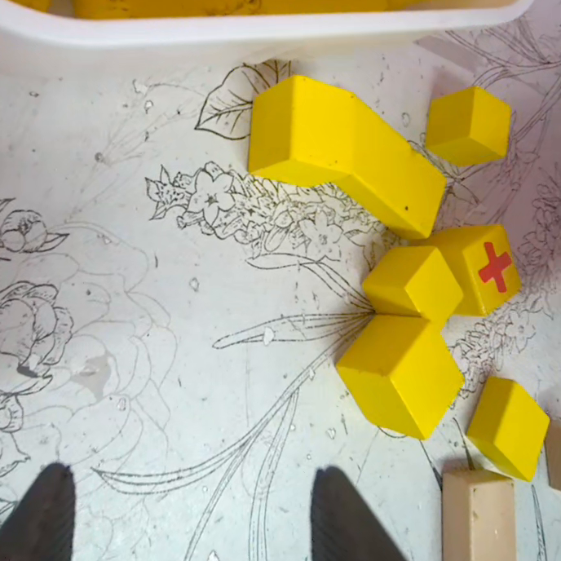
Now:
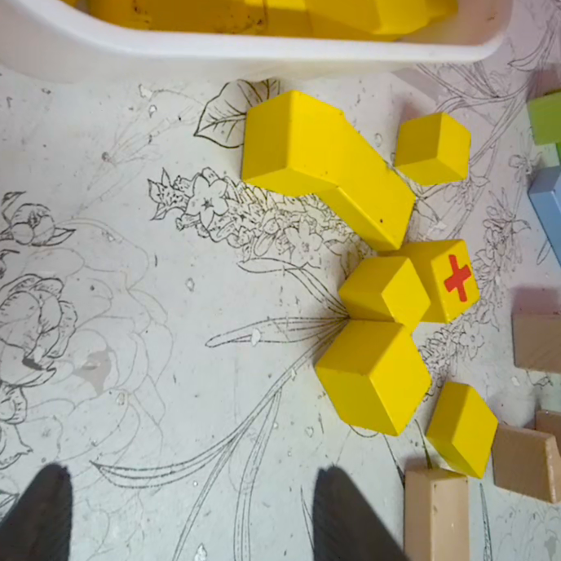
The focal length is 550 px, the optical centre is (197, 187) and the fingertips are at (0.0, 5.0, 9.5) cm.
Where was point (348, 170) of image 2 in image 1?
[363, 157]
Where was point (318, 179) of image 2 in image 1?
[327, 168]
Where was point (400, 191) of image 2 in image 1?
[429, 174]
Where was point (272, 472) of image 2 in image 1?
[290, 476]
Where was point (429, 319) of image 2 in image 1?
[462, 312]
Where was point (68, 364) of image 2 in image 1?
[64, 370]
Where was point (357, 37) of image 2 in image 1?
[362, 8]
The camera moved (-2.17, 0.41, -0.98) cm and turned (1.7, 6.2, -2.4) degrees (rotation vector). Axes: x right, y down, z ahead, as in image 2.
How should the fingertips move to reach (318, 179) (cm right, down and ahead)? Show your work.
Match in image 1: (327, 168)
Lens distortion: small
Without the rotation = (327, 168) rotated by (-1.7, -6.2, 2.4) degrees = (266, 189)
Parallax in x = 266 − 318 = -52 px
Pixels from centre = 266 − 197 = 69 px
Depth = (focal length × move right − pixels from centre × move ahead) / parallax = (550 × (-2.17) − 69 × (-0.98)) / (-52) = (-1193.5 − (-67.62)) / (-52) = -1125.88 / (-52) = 21.7 cm
Right of the camera = (x − centre x) × depth / focal length = (318 − 197) × 21.7 / 550 = 4.8 cm
Down from the camera = (y − centre y) × depth / focal length = (179 − 187) × 21.7 / 550 = -0.3 cm
From the fingertips = (right, down, depth) − fingertips = (4.8, -0.3, 21.7) − (0.0, 5.0, 9.5) = (4.8, -5.3, 12.2) cm
Between the fingers? no
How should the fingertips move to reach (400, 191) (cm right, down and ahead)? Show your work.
Match in image 1: (429, 174)
Lens distortion: small
Without the rotation = (429, 174) rotated by (-1.7, -6.2, 2.4) degrees = (362, 199)
Parallax in x = 362 − 400 = -38 px
Pixels from centre = 362 − 197 = 165 px
Depth = (focal length × move right − pixels from centre × move ahead) / parallax = (550 × (-2.17) − 165 × (-0.98)) / (-38) = (-1193.5 − (-161.7)) / (-38) = -1031.8 / (-38) = 27.2 cm
Right of the camera = (x − centre x) × depth / focal length = (400 − 197) × 27.2 / 550 = 10.0 cm
Down from the camera = (y − centre y) × depth / focal length = (191 − 187) × 27.2 / 550 = 0.2 cm
From the fingertips = (right, down, depth) − fingertips = (10.0, 0.2, 27.2) − (0.0, 5.0, 9.5) = (10.0, -4.8, 17.7) cm
Between the fingers? no
